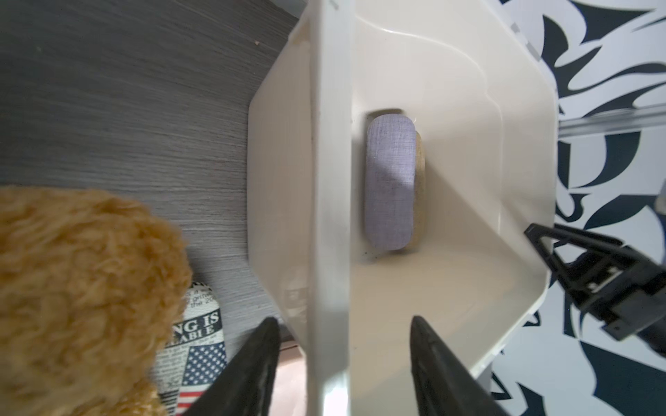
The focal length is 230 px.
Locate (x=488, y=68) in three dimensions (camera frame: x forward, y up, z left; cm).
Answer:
(23.2, 12.3, -14.9)

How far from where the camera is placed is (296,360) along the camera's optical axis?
230 mm

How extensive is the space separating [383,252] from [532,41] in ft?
1.19

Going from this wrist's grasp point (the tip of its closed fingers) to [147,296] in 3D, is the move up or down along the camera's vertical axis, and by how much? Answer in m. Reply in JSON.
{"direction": "up", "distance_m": 0.024}

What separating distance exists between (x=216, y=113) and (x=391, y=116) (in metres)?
0.18

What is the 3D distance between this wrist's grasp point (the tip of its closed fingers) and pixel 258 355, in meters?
0.03

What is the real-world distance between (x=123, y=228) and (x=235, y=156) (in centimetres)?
15.8

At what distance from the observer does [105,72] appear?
0.541ft

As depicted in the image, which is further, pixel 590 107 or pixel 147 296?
pixel 590 107

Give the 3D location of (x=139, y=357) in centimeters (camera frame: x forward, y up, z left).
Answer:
(7.2, -4.6, 6.2)

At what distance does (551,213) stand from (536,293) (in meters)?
0.08

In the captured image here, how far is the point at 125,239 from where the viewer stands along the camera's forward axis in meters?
0.07

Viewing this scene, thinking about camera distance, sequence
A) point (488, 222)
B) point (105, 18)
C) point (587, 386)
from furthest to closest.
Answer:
point (587, 386), point (488, 222), point (105, 18)

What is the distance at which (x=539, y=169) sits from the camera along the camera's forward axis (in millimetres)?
261

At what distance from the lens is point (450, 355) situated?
0.237ft

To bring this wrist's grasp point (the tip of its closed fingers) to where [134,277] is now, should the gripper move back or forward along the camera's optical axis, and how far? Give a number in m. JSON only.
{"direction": "back", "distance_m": 0.028}

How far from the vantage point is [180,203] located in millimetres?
194

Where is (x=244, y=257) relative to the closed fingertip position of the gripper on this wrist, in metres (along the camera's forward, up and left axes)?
(0.131, -0.001, 0.092)

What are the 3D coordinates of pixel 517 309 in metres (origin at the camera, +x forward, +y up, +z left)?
(0.218, -0.096, -0.167)

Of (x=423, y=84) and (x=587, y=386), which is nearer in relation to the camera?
(x=423, y=84)

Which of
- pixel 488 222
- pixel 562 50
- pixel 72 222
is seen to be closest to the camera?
pixel 72 222

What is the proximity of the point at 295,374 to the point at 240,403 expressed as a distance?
0.20 metres

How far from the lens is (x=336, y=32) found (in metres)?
0.07

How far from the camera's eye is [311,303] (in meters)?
0.07

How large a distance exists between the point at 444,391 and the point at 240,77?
10.00 inches

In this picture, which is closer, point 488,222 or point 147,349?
point 147,349

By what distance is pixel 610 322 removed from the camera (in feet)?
0.68
